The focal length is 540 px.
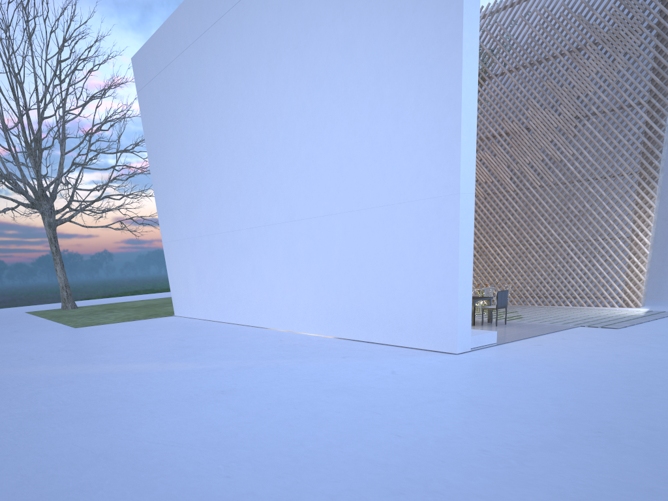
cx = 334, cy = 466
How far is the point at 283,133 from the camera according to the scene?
6.42 metres

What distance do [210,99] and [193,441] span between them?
6.74m

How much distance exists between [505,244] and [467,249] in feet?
14.0

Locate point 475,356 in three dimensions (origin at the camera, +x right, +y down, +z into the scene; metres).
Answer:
(1.32, -1.02, 5.01)

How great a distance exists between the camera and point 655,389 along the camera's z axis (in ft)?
11.7

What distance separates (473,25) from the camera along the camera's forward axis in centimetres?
425

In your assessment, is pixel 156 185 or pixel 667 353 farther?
pixel 156 185

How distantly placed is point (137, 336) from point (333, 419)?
5.81 metres

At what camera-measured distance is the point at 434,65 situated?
4.49 meters

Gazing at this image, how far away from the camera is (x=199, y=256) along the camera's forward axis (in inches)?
365

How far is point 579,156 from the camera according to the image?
7380 millimetres

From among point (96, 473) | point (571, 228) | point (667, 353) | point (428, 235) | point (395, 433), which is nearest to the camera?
point (96, 473)

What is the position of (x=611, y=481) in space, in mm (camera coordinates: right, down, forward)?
(1184, 66, 2289)

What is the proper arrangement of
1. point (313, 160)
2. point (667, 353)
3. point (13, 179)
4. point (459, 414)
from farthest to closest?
1. point (13, 179)
2. point (313, 160)
3. point (667, 353)
4. point (459, 414)

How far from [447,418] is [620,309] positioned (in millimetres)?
5470

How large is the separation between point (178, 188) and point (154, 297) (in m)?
9.61

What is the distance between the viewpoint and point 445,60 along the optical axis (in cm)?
440

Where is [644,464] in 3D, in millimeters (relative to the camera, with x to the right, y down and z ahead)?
(1410, -10, 2440)

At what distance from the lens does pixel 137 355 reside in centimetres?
640

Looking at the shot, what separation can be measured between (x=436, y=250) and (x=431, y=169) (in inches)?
26.7

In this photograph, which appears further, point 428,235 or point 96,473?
point 428,235

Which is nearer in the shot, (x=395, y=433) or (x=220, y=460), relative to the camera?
(x=220, y=460)

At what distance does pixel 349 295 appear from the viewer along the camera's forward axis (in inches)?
245
